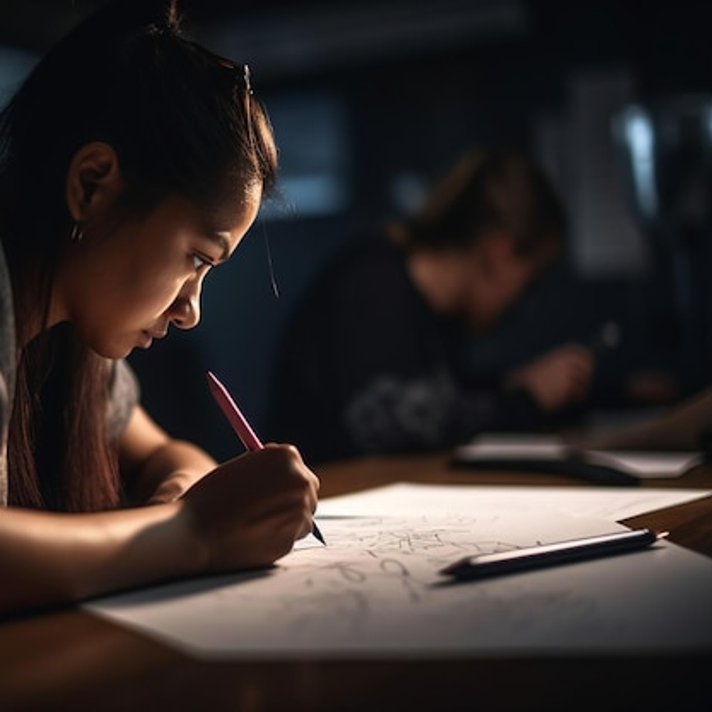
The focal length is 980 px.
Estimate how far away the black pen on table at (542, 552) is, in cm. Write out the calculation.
Endpoints: (440, 574), (668, 535)
Actual size: about 14.4 cm
Apparent size = sqrt((668 - 440)^2 + (574 - 535)^2) = 231 px
Distance = focal length * actual size / apparent size = 980 * 14.4 / 231 = 61.1 cm
